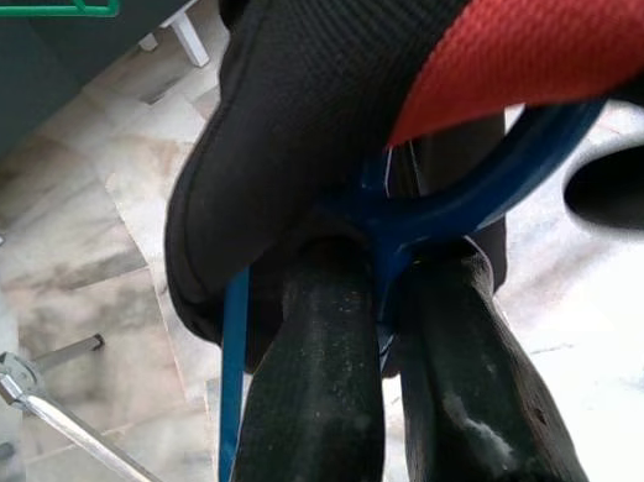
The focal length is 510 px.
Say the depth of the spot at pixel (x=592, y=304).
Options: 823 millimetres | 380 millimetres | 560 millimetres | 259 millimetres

823 millimetres

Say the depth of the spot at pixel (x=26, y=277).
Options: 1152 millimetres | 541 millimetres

1152 millimetres

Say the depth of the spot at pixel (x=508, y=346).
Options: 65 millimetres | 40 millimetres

65 millimetres

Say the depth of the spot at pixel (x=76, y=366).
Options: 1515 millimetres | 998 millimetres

998 millimetres

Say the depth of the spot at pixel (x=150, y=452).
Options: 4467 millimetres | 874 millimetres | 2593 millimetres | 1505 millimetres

874 millimetres

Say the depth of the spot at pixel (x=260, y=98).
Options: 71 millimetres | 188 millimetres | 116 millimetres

71 millimetres

